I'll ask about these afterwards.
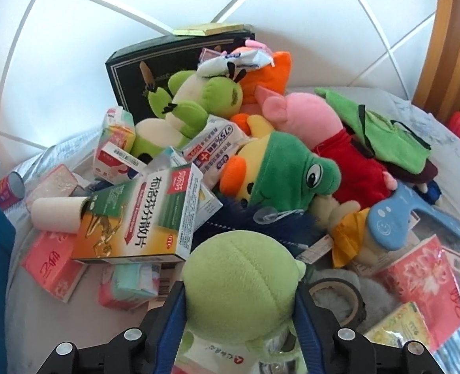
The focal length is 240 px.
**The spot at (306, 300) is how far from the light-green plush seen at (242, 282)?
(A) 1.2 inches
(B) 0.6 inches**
A

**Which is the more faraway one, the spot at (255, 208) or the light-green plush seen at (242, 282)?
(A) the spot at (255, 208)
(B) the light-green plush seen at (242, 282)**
A

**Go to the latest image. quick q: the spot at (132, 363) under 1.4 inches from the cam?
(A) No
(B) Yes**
A

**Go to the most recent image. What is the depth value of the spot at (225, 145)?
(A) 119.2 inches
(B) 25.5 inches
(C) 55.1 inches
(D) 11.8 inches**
D

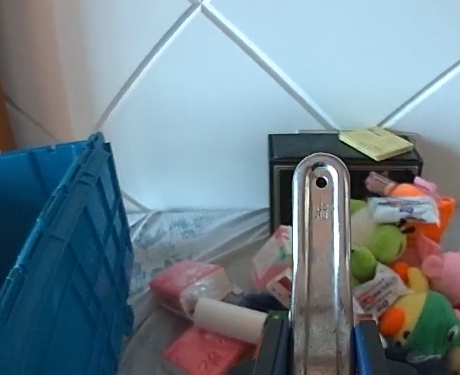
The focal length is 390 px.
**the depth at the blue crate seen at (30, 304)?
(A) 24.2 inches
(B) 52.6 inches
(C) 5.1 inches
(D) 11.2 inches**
D

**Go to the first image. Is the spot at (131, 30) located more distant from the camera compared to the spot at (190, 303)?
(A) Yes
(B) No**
A

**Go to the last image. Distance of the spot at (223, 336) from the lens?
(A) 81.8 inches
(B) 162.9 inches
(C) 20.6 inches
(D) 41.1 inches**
C

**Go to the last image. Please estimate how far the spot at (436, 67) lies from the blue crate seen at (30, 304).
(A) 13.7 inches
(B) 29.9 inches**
B

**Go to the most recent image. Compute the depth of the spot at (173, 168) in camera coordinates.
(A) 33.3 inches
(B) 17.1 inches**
A

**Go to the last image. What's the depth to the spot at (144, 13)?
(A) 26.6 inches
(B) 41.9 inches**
A

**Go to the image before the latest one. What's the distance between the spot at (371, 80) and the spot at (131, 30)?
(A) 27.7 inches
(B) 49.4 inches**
A

